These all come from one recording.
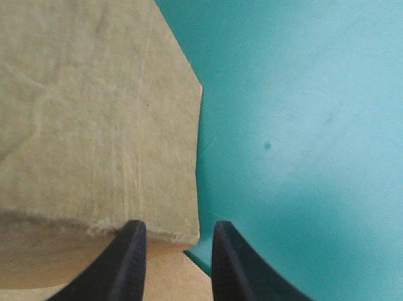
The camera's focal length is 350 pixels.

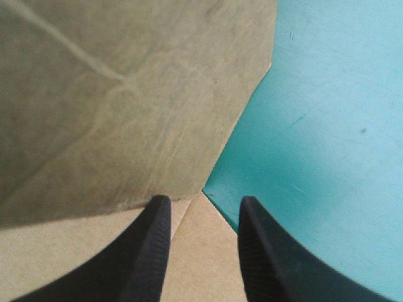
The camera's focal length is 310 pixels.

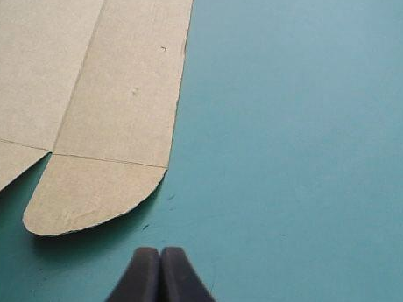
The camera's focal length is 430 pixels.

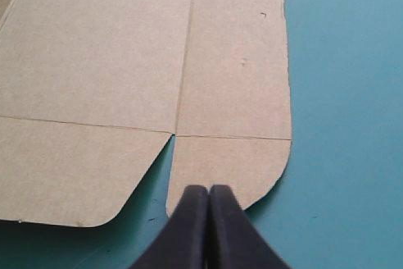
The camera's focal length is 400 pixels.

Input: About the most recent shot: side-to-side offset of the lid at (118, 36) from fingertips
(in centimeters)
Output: 8.9 centimeters left.
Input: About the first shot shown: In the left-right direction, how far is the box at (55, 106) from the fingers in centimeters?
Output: 3.5 centimeters left.
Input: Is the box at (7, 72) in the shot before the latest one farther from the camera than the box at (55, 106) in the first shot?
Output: Yes.
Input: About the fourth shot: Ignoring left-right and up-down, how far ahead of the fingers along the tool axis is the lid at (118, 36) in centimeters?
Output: 31.2 centimeters.
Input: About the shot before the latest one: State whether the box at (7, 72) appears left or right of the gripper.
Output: Left.
